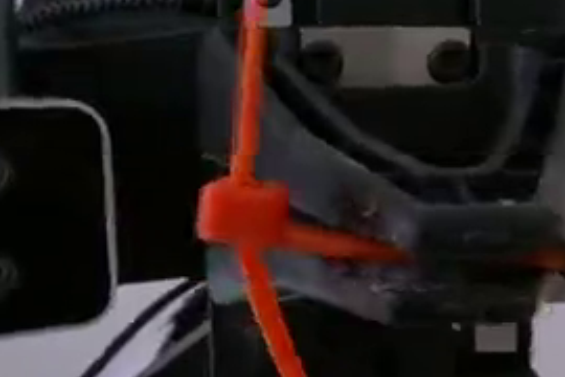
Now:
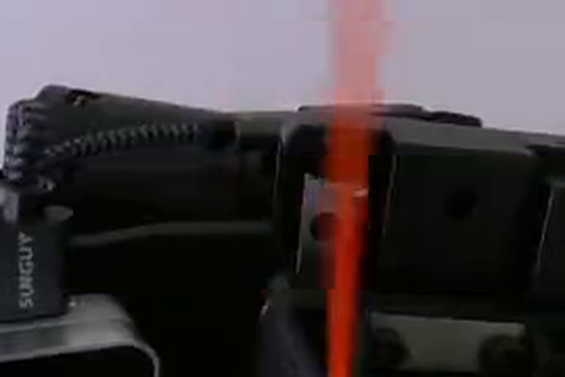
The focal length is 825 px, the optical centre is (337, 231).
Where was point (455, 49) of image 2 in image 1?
out of view
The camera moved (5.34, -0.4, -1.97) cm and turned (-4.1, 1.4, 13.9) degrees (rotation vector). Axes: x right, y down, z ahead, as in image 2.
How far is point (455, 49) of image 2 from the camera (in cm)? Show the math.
Same point in image 1: out of view, so can't triangulate
Estimated depth ≈ 76.5 cm
